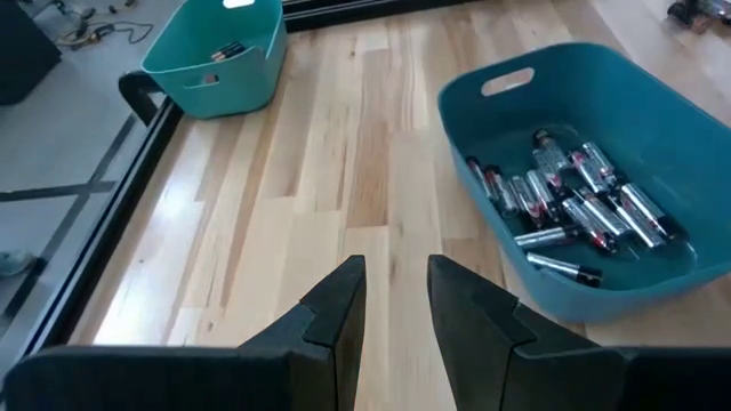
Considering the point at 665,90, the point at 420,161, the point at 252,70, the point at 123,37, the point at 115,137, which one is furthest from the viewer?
the point at 123,37

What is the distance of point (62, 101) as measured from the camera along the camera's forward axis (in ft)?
8.265

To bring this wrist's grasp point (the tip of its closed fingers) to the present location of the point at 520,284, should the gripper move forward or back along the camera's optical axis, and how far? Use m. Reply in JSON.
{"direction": "forward", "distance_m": 0.156}

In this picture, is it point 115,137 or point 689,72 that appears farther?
point 115,137

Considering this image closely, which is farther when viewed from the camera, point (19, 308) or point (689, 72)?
point (19, 308)

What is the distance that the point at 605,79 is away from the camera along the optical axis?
0.956ft

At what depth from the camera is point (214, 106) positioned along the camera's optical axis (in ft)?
1.455

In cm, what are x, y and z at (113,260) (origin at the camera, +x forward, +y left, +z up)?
(35.4, 24.5, -5.0)

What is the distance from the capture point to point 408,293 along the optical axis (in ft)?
0.911

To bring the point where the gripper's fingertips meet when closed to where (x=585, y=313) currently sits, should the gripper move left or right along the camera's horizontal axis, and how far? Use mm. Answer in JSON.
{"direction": "right", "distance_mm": 119}

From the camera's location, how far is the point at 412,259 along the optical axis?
29.5 cm

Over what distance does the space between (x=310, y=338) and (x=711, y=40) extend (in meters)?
0.529

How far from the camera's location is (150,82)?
48.4cm

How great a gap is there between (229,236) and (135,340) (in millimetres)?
111

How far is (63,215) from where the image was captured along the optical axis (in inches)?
70.57

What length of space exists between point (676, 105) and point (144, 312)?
429 millimetres

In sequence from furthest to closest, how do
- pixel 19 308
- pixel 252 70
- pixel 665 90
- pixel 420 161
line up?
pixel 19 308, pixel 252 70, pixel 420 161, pixel 665 90

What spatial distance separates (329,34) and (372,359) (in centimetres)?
46.5

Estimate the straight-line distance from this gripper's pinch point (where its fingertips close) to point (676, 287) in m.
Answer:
0.155

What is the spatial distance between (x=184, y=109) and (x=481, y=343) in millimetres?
478

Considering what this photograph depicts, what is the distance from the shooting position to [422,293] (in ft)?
0.905

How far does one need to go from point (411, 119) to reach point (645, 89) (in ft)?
0.669

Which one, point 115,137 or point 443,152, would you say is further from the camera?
point 115,137

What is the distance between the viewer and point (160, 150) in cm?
44.1

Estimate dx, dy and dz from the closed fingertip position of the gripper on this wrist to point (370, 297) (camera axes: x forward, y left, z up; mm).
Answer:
(173, 8, -49)

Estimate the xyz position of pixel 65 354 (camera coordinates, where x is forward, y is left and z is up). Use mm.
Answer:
(34, 28, -14)

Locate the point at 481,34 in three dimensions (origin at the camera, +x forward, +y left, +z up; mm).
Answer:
(470, -145, 222)
